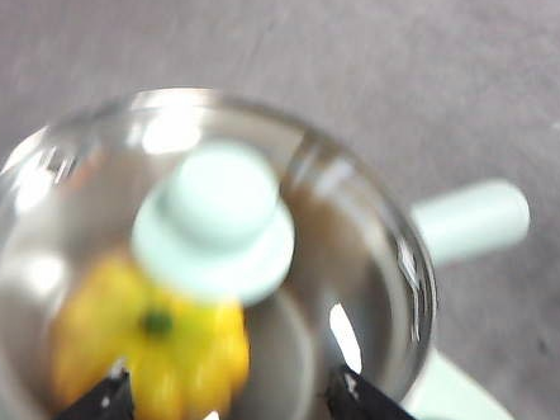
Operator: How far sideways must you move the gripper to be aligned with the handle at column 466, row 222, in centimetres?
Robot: right by 10.2 cm
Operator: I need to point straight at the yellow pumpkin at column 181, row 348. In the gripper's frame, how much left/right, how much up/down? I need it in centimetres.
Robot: left by 2.0 cm / down by 4.0 cm
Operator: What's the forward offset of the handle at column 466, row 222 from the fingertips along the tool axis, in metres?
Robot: 0.138 m
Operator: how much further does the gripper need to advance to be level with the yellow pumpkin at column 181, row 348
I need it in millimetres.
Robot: 84 mm
